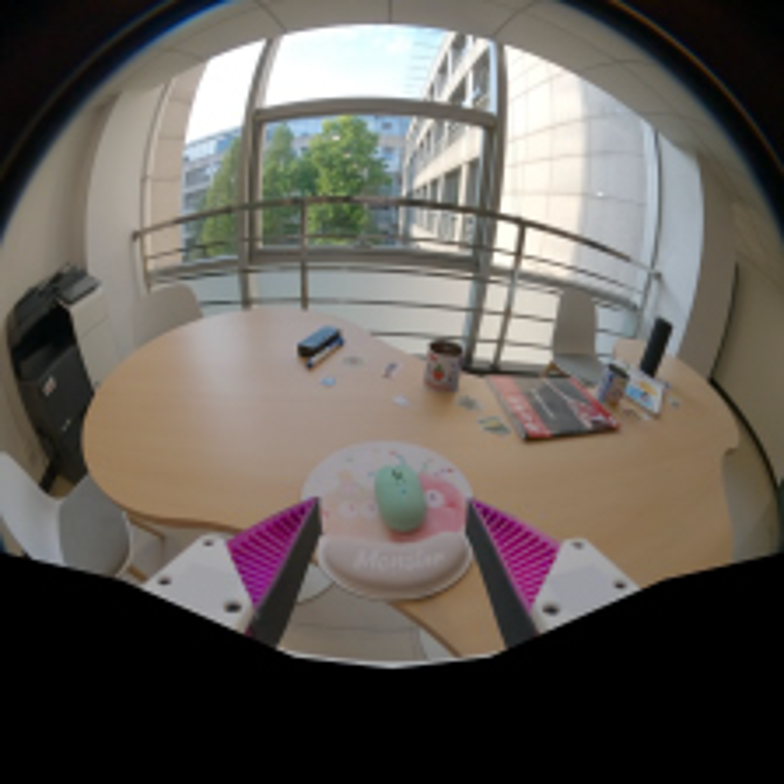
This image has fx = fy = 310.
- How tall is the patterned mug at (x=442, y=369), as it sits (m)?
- 0.085 m
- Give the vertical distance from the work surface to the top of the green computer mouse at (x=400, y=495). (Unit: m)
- 0.042 m
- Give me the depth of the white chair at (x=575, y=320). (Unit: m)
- 1.470 m
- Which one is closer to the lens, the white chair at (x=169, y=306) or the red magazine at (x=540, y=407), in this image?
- the red magazine
